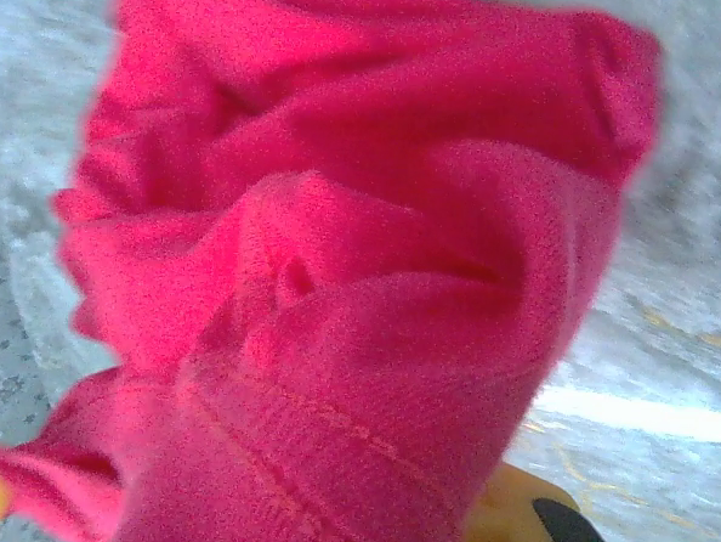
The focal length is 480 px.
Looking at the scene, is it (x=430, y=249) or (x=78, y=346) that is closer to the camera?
(x=430, y=249)

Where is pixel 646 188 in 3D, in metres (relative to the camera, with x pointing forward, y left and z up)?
(0.145, -0.090, 0.026)

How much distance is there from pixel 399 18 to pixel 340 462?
157 mm

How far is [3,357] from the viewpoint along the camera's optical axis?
2.201 ft

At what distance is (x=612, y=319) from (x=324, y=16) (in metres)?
0.156

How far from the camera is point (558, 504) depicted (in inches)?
2.43

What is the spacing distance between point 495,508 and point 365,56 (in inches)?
6.54

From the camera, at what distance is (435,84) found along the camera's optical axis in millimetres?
163

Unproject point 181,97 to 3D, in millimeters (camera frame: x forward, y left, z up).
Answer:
(248, 94, 91)

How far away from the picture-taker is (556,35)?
14.1 cm

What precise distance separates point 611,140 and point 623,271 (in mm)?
44

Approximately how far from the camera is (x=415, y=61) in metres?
0.167

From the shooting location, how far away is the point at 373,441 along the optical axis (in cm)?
8.1

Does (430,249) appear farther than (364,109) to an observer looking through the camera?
No

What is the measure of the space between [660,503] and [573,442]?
0.034 m

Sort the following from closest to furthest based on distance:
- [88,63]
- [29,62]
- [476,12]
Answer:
[476,12] → [88,63] → [29,62]

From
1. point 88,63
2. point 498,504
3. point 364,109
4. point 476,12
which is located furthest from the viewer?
point 88,63

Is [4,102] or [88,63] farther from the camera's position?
[4,102]

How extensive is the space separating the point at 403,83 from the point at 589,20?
0.061 meters

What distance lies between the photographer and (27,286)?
570 mm

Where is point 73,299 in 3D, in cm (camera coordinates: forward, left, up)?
(48.5, 29.2, -2.9)

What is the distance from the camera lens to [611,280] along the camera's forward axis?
6.27 inches

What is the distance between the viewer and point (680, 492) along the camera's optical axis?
0.164 metres
